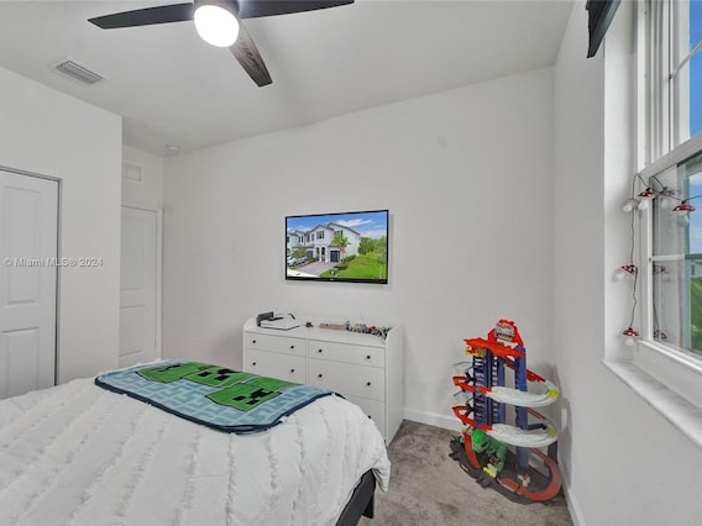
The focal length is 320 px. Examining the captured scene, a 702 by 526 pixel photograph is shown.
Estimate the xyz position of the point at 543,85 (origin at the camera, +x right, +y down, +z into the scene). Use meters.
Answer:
(1.33, -1.23, 2.25)

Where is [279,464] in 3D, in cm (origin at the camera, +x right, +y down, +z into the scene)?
(-24, 67, 104)

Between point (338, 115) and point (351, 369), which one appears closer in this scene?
point (351, 369)

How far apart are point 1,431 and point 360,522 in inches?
61.8

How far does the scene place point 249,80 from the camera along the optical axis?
2.36 metres

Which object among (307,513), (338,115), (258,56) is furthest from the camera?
(338,115)

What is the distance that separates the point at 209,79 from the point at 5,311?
7.36 ft

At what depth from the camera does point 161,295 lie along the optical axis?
3.85m

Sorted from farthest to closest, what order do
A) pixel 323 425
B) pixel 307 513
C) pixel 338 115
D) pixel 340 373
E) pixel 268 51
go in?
pixel 338 115 > pixel 340 373 > pixel 268 51 > pixel 323 425 > pixel 307 513

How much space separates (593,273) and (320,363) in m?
1.83

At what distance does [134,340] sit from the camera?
3.55m

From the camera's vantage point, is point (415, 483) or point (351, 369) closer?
point (415, 483)

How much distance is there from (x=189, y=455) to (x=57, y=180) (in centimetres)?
266

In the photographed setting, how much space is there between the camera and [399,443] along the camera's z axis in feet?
7.44

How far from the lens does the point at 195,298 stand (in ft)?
12.0

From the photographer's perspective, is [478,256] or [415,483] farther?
[478,256]

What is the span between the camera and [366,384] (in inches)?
91.0

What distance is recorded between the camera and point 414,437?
235 centimetres

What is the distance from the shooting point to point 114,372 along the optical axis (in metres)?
1.76

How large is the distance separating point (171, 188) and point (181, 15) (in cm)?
285

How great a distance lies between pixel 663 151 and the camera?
115 cm

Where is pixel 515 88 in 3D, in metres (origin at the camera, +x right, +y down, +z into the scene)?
(1.18, -1.25, 2.32)

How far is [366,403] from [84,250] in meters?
2.63
